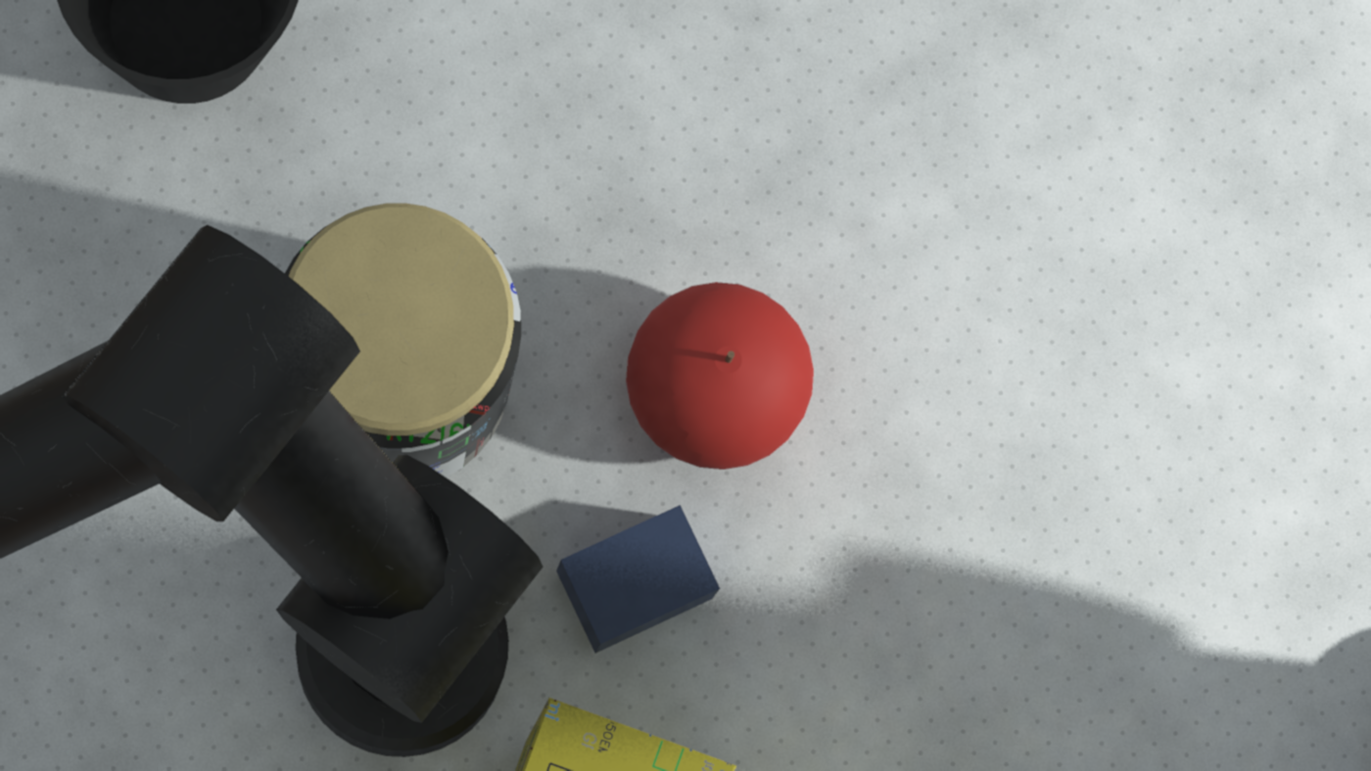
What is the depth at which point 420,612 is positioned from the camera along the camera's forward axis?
119.7 cm

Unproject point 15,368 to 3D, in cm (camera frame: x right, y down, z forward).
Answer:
(-25.0, -0.6, 141.9)

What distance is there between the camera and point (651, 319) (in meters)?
1.398

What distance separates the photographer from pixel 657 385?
1.384 meters

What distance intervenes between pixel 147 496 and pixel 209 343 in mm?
348

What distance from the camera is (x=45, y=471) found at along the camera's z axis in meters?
1.117

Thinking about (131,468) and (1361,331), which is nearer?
(131,468)

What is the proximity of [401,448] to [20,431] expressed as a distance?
230 mm

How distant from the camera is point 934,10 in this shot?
1.476 meters

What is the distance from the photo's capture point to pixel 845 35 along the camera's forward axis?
147.1cm

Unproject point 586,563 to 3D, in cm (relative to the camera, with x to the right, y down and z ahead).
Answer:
(-3.6, 6.5, 139.3)

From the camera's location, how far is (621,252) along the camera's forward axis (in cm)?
144.7

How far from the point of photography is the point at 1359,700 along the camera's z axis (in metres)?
1.442

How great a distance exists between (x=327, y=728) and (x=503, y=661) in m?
0.074

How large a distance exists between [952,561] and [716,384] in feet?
0.416

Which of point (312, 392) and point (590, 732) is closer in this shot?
point (312, 392)

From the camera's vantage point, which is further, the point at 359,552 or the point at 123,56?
the point at 123,56
